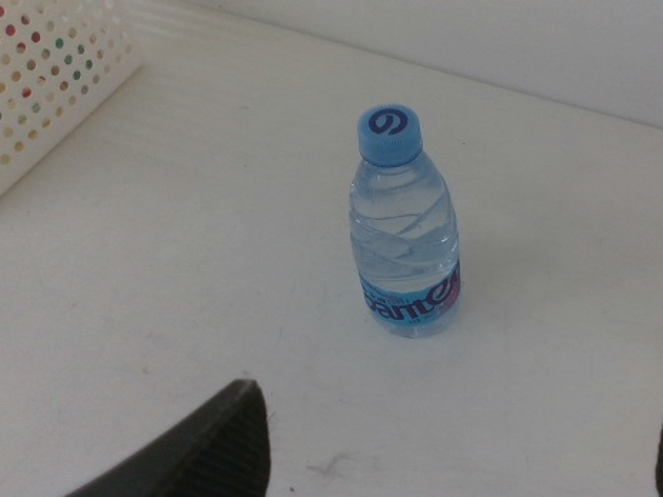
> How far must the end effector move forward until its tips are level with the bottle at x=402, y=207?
22.2 centimetres in the pointing direction.
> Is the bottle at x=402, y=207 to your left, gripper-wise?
yes
